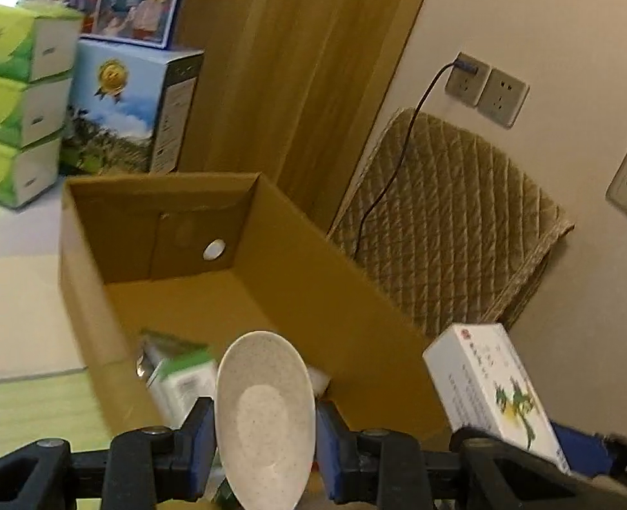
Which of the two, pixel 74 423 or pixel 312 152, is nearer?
pixel 74 423

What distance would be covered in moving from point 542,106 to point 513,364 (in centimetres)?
67.8

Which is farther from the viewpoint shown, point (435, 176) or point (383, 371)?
point (435, 176)

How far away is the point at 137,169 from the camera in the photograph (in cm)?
60.7

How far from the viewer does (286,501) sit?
13.3cm

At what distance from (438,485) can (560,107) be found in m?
0.79

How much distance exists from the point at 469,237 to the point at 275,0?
1.703 ft

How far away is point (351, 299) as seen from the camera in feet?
1.37

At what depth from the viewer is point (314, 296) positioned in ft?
1.51

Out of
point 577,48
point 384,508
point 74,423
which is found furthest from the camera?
point 577,48

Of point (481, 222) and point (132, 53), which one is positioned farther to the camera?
point (481, 222)

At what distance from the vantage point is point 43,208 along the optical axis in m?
0.55

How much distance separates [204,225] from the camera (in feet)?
1.67

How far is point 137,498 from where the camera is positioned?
68mm

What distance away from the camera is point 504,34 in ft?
2.54

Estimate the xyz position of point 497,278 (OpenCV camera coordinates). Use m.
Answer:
(0.300, 0.034, 0.746)

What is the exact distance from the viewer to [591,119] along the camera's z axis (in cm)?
66.6

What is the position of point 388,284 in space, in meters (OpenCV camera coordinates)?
(0.144, 0.055, 0.923)

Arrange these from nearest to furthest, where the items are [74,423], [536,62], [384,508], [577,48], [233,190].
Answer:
1. [384,508]
2. [74,423]
3. [233,190]
4. [577,48]
5. [536,62]

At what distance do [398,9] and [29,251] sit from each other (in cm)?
81.1

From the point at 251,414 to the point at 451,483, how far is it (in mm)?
77

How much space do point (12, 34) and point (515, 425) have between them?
0.57m

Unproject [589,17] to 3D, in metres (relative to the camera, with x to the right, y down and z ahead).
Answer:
(0.466, -0.401, 0.637)
